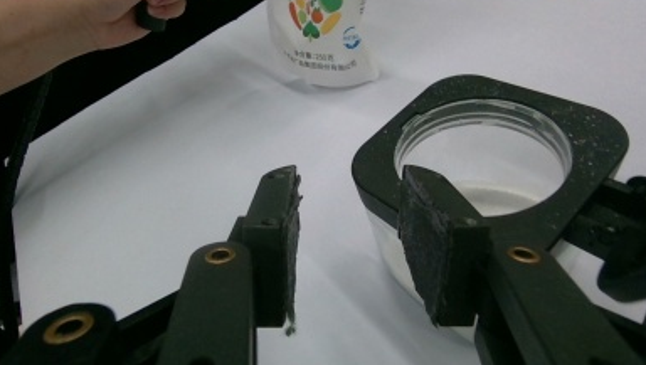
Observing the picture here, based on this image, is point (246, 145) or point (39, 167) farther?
point (39, 167)

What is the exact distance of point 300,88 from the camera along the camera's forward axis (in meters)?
0.332

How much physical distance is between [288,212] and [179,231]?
0.655 feet

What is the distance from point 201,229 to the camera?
9.91 inches

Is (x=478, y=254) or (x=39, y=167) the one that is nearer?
(x=478, y=254)

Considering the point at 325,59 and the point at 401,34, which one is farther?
the point at 401,34

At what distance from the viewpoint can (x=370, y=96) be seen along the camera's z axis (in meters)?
0.296

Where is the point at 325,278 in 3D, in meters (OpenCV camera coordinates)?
(0.001, 0.053, 0.203)

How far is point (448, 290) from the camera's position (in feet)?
0.251

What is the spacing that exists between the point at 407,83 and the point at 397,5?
139mm

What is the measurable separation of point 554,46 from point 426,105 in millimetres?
194

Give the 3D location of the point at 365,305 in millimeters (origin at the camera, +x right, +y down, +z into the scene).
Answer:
(22, 63, 187)

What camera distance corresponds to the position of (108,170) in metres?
0.331

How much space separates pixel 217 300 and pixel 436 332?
0.139 m

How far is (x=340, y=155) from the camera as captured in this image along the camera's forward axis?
26.2 centimetres

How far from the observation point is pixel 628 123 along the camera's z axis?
0.211m

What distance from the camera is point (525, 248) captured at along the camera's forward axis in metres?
0.072
